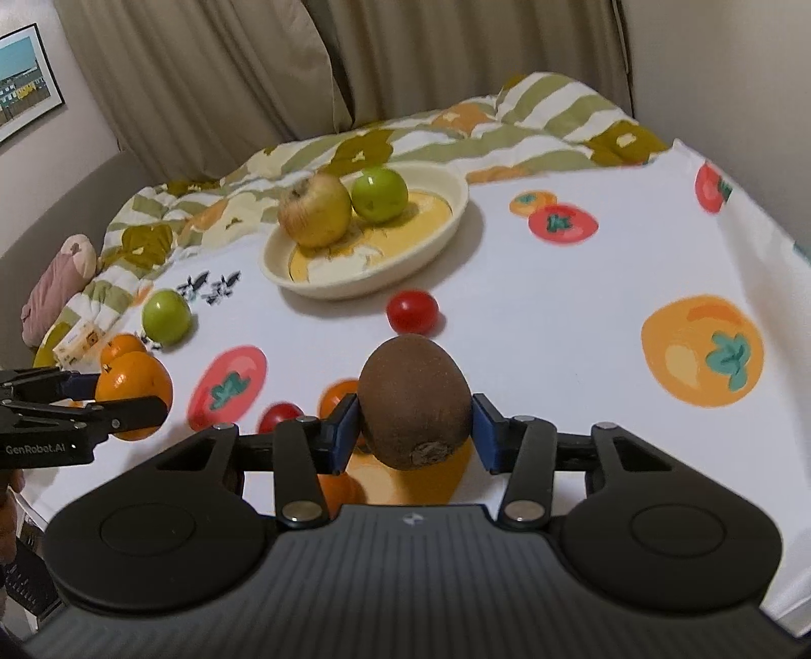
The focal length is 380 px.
<question>closer to camera: the brown kiwi or the orange seen at (122, 341)?
[A] the orange
[B] the brown kiwi</question>
<answer>B</answer>
<question>How wide is the green apple seen at (381, 190) from the gripper's point of view?
[A] 0.9 in
[B] 1.4 in
[C] 2.1 in
[D] 3.2 in</question>
<answer>C</answer>
<question>Quick one: depth of the cream ceramic bowl?
[A] 13.9 in
[B] 7.9 in</question>
<answer>A</answer>
